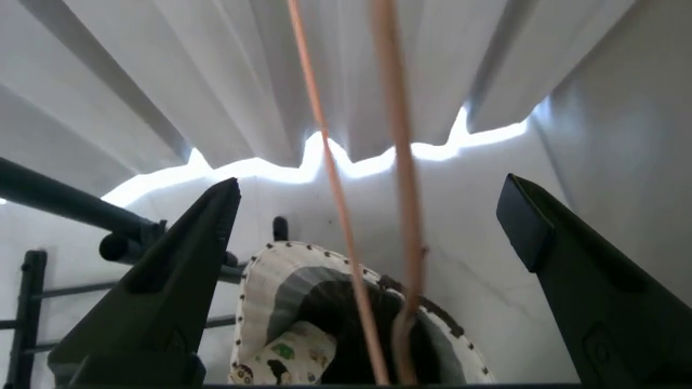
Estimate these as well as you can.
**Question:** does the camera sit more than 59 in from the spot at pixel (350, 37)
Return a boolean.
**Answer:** False

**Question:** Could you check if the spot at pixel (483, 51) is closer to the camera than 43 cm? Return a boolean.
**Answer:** False

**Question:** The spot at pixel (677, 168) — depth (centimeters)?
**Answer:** Its depth is about 75.6 cm.

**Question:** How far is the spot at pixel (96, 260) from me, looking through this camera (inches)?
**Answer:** Depth: 40.3 in.

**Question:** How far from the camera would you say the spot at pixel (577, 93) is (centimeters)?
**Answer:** I'd estimate 96.2 cm.

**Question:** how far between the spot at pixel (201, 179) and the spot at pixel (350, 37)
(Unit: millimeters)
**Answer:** Approximately 692 mm.

